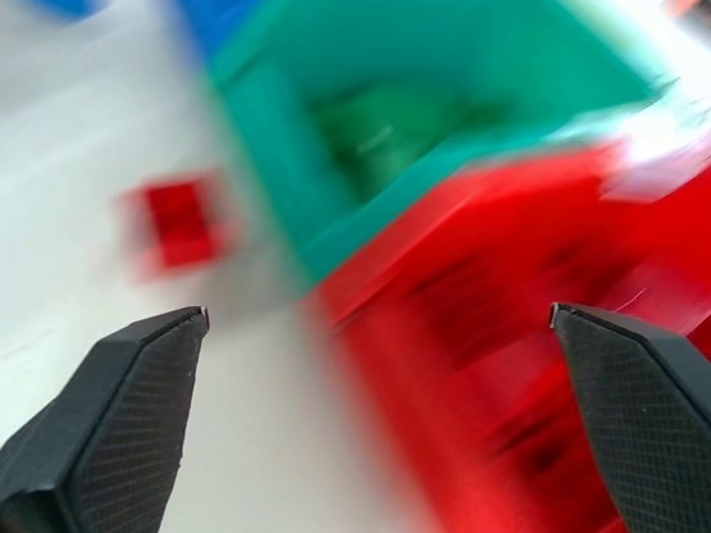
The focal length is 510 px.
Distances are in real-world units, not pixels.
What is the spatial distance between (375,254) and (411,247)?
0.49 inches

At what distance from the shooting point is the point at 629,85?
0.760ft

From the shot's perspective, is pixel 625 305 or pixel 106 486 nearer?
pixel 106 486

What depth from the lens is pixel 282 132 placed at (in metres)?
0.197

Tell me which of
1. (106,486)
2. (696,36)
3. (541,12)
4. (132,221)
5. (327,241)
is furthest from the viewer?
(696,36)

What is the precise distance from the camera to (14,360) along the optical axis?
0.176 m

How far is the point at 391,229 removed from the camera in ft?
0.528

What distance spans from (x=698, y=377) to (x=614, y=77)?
213mm

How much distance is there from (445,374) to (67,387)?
115 millimetres

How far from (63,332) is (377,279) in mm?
118

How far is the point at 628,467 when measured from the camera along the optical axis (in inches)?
2.97

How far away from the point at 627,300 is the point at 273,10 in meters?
0.180

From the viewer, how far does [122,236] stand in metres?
0.212

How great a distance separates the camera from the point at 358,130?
0.225 m

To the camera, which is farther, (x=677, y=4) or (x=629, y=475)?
(x=677, y=4)

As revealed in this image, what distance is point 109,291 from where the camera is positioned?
0.197 metres

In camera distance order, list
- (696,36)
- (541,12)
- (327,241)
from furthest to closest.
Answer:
(696,36)
(541,12)
(327,241)

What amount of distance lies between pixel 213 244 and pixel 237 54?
81mm

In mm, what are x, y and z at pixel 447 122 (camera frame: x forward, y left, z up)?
(247, -45, 70)

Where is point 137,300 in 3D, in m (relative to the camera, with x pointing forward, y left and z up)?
(0.196, 0.084, -0.013)

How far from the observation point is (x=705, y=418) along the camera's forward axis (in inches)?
2.39

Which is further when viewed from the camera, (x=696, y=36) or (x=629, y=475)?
(x=696, y=36)

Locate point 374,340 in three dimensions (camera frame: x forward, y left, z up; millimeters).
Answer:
(166, -6, -24)
